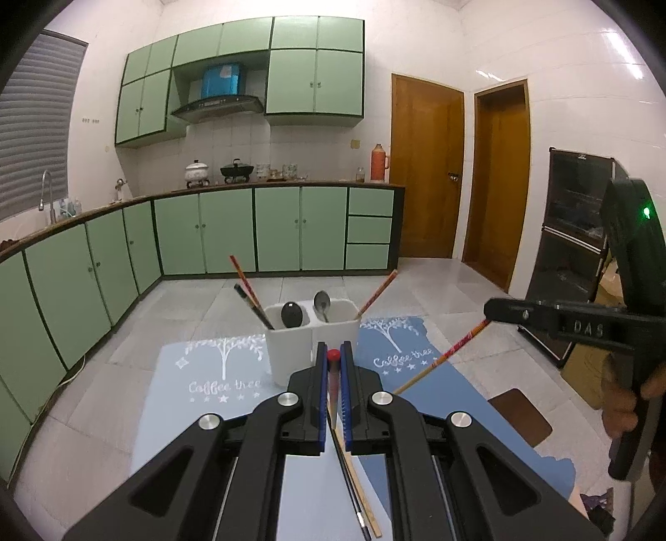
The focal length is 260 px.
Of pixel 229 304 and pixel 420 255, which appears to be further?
pixel 420 255

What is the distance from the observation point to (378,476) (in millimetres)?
252

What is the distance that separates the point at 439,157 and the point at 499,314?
275.5 centimetres

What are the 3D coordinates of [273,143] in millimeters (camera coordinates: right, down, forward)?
(-567, -1329, 2116)

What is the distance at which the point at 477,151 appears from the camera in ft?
7.061

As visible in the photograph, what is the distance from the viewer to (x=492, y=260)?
2.361 metres

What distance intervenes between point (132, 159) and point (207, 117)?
3.165 ft

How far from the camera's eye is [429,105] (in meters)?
2.067

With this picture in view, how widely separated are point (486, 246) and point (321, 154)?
6.576 feet

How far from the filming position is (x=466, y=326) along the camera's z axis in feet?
4.860

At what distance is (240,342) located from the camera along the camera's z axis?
492 mm

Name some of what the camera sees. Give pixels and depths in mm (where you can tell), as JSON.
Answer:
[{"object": "black spoon", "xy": [290, 314], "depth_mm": 407}, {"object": "dark blue placemat", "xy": [400, 346], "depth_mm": 509}, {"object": "red-tipped chopstick", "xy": [334, 375]}, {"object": "metal spoon", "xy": [321, 304], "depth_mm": 413}, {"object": "white two-compartment utensil holder", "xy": [291, 346], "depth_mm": 364}, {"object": "red-patterned chopstick", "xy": [244, 279]}]

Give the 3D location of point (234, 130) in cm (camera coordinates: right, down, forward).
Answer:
(-94.4, -147.6, 200.4)

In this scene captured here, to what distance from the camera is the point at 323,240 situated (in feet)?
6.636

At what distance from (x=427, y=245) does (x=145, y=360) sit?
2794mm

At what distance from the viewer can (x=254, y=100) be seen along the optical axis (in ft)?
5.133

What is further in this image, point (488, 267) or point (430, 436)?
point (488, 267)

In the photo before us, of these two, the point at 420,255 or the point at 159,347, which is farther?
the point at 420,255
